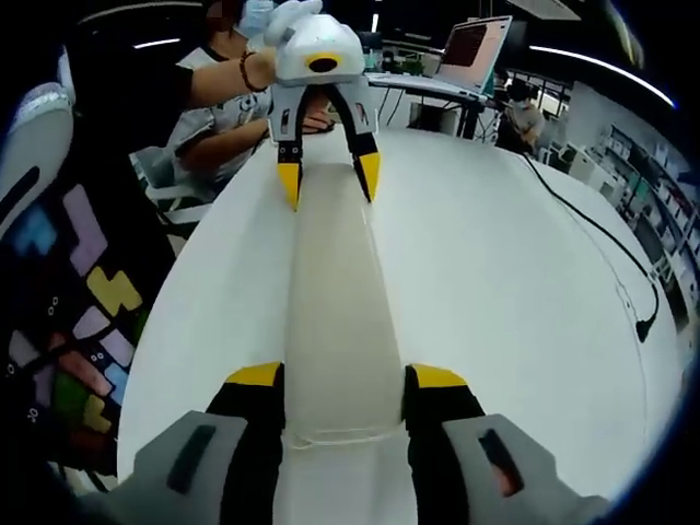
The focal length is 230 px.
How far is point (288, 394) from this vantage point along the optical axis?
89mm

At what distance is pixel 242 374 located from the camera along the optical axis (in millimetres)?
86

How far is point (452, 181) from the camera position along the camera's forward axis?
282mm

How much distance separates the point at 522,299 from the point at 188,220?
487mm

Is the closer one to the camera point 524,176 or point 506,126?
point 524,176

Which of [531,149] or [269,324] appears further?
[531,149]

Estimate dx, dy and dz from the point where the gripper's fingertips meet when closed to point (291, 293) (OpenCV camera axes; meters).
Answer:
(-0.044, -0.036, 0.006)

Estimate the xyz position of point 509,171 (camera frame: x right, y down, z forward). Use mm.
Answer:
(317, -178, 346)

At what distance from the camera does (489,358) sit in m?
0.125

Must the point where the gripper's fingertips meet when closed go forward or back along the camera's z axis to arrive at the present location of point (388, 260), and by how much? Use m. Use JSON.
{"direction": "forward", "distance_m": 0.054}

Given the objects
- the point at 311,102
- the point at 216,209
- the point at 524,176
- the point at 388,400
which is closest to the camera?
the point at 388,400

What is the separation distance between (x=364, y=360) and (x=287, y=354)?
39 mm

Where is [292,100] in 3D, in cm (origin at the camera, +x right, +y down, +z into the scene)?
(-5.3, -15.6, 17.9)

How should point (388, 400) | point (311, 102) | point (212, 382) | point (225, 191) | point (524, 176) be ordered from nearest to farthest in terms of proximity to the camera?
point (388, 400) < point (212, 382) < point (311, 102) < point (225, 191) < point (524, 176)

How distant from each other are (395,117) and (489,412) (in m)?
1.862

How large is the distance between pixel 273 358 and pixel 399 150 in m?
0.352

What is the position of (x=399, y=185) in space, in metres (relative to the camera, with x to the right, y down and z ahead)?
(0.063, -0.092, 0.264)

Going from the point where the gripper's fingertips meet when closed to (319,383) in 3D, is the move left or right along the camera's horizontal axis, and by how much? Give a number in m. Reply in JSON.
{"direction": "left", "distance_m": 0.024}

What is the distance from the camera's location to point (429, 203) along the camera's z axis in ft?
0.784

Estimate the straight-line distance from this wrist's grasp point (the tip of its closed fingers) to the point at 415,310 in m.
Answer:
0.048

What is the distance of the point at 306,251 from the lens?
0.499 ft

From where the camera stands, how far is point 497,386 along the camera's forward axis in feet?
0.364

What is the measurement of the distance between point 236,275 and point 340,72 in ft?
0.633

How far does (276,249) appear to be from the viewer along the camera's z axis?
18.6 cm

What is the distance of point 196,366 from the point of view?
0.378 ft

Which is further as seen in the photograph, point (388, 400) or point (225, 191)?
point (225, 191)
